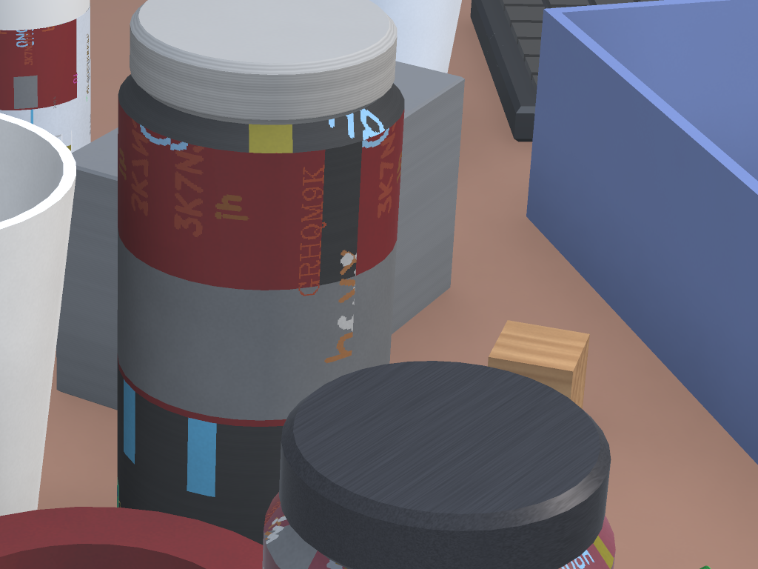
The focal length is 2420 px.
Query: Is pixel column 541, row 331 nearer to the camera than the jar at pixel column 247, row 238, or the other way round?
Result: The jar at pixel column 247, row 238
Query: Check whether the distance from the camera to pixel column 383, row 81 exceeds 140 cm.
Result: No
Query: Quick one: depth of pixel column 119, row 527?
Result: 54.6 cm
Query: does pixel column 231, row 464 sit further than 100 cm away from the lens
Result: No
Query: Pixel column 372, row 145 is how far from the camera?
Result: 56.1 cm
